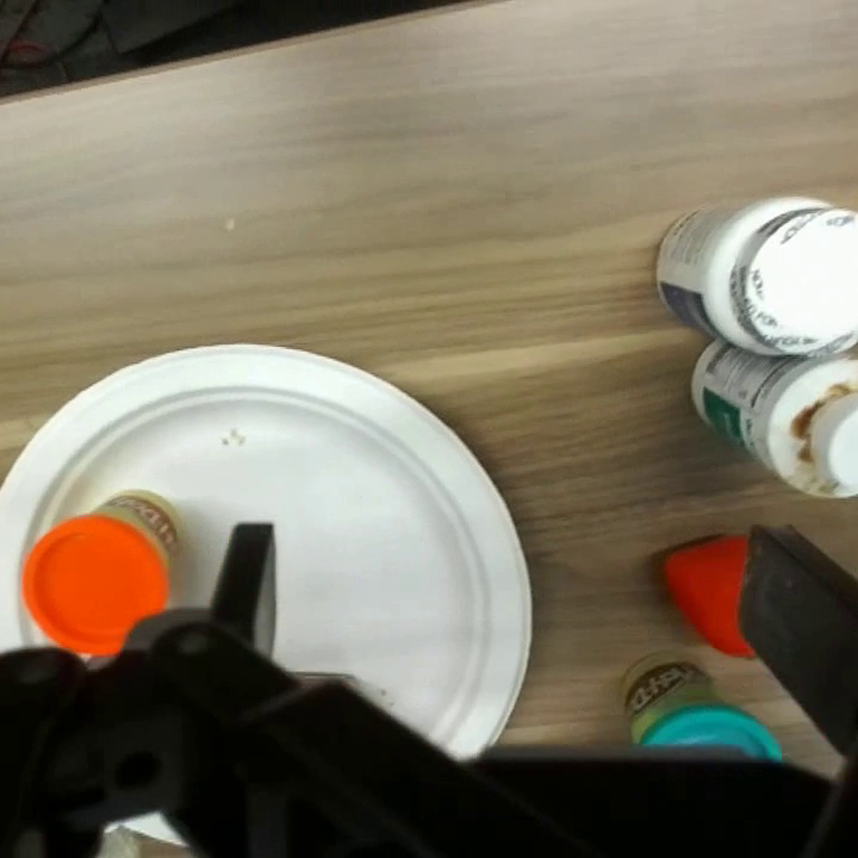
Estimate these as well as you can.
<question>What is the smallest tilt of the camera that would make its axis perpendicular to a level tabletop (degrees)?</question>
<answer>14 deg</answer>
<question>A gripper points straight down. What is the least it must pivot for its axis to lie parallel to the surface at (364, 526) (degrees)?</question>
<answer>88 deg</answer>
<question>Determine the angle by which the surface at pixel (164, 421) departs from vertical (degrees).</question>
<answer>49 deg</answer>
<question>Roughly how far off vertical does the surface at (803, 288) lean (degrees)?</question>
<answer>88 deg</answer>
